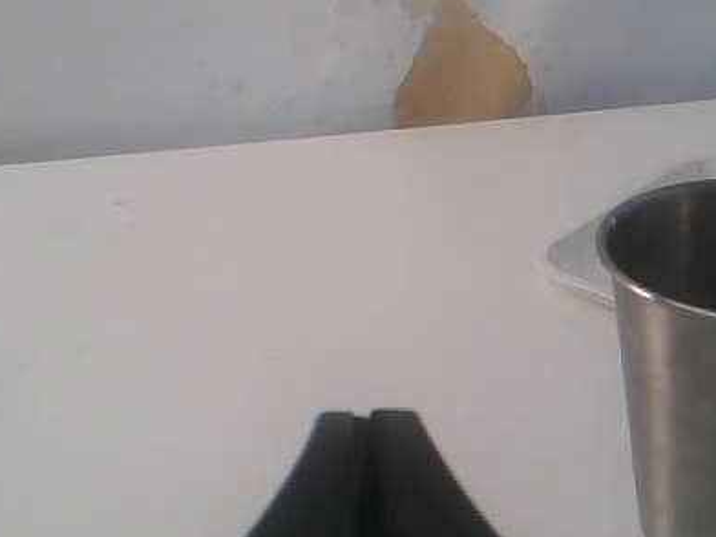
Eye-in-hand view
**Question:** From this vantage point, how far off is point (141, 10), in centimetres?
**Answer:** 74.3 cm

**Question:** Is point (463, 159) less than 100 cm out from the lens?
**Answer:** yep

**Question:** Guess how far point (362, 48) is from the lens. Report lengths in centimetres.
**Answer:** 75.0 cm

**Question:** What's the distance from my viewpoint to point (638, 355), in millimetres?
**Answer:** 291 mm

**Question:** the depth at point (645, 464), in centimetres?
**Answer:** 31.9 cm

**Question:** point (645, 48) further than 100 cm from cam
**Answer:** nope

